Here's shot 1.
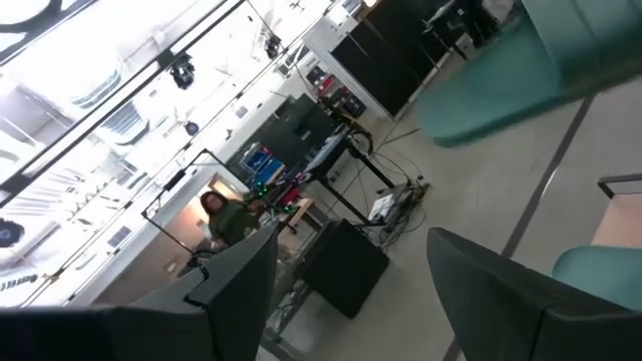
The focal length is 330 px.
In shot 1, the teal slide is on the right.
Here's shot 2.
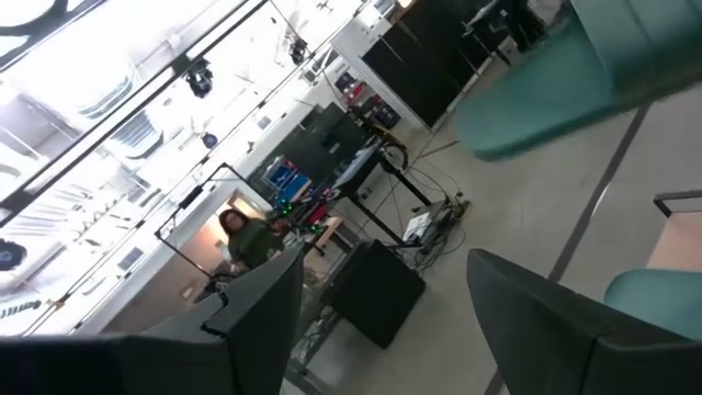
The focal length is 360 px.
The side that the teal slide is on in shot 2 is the right.
